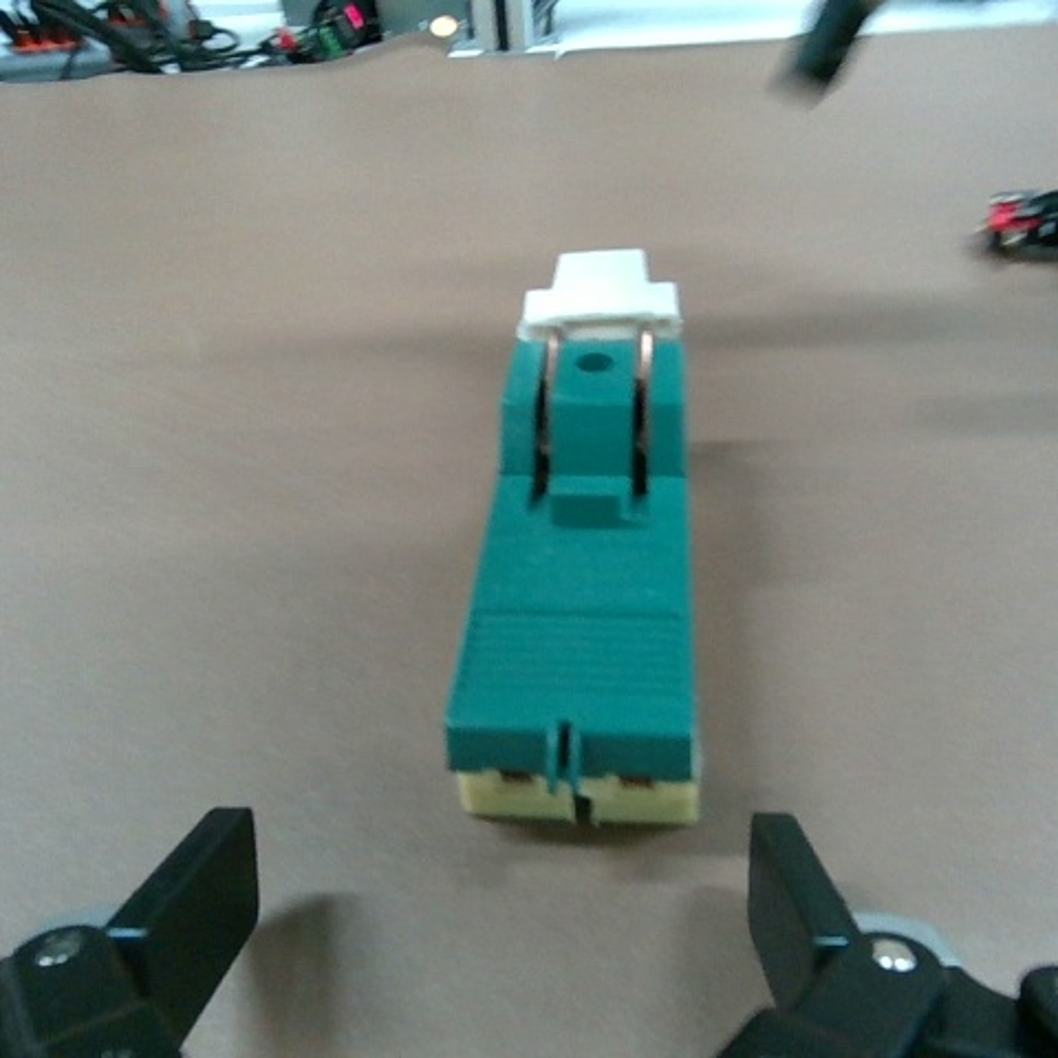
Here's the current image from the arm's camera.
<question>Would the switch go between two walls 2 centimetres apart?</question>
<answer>no</answer>
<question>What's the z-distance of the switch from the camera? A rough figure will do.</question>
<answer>16 centimetres</answer>
